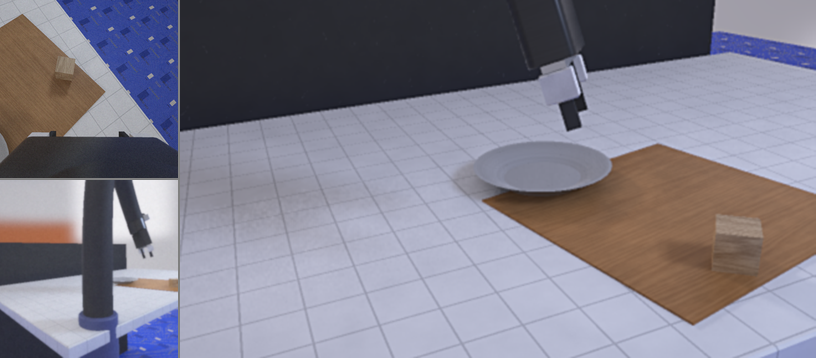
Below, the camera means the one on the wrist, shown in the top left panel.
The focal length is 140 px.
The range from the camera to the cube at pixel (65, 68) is 26.0 centimeters.
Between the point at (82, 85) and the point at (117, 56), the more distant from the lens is the point at (117, 56).
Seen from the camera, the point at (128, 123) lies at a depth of 29.0 centimeters.
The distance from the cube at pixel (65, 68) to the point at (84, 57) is 7.5 centimeters.
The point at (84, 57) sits 31.7 centimeters from the camera.
